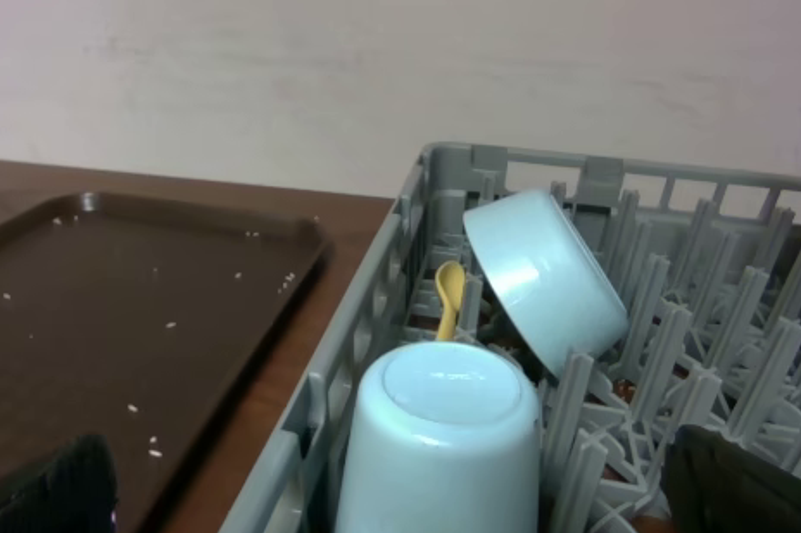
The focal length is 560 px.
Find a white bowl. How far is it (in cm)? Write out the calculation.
Pixel: (546, 276)
Opposite edges: (497, 200), (593, 354)
Size in pixels = √((593 - 497)² + (354 - 200)²) = 181 px
True size ≈ 9.9 cm
Distance = focal length · true size / size in pixels = 560 · 9.9 / 181 = 30.6 cm
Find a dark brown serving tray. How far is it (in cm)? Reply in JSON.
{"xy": [94, 316], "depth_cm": 41.4}
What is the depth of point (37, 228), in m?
0.53
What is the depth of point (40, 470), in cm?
7.9
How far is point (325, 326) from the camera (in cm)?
41.8
